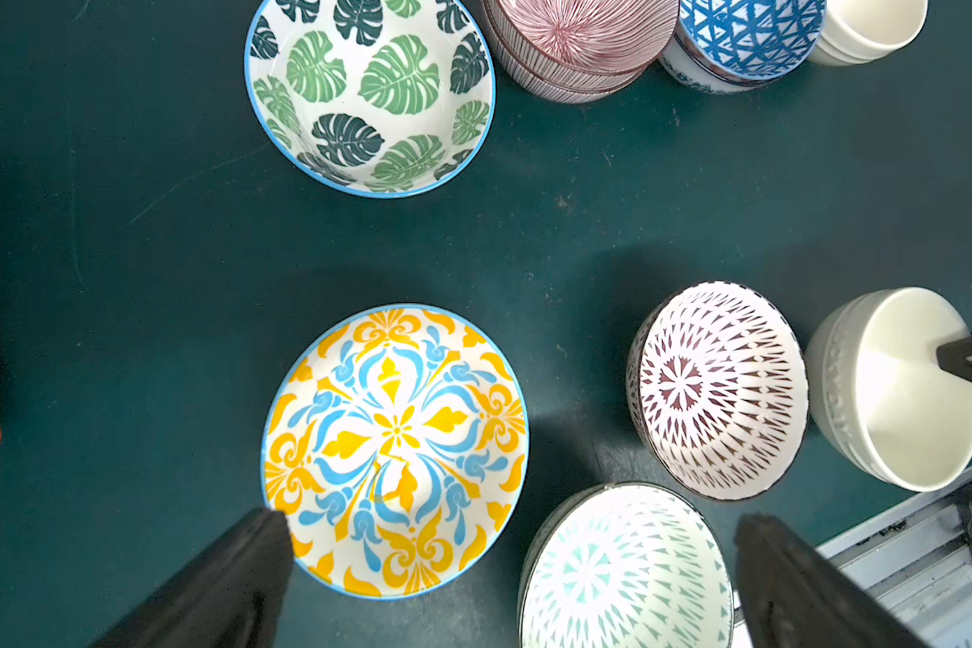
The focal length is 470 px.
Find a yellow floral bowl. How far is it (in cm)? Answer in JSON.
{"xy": [391, 448], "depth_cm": 25.2}
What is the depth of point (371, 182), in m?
0.256
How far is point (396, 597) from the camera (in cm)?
20.3
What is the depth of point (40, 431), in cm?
22.2
